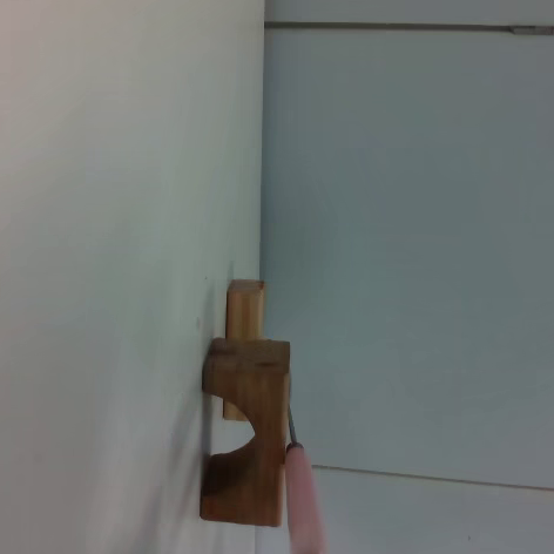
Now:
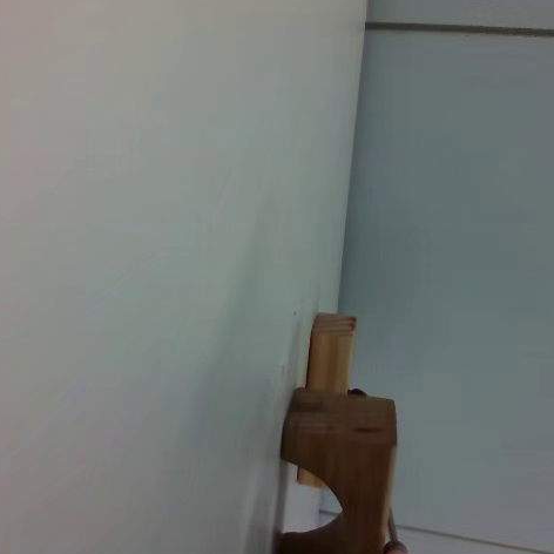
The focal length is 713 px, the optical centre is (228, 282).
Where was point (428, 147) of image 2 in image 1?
[328, 133]
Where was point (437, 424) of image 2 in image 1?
[347, 378]
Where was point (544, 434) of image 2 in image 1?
[437, 382]
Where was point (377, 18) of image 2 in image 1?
[277, 18]
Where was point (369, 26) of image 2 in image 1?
[269, 25]
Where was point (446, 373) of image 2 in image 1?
[352, 333]
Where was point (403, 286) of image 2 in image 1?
[312, 258]
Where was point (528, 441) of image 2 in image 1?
[425, 389]
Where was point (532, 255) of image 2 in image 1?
[420, 226]
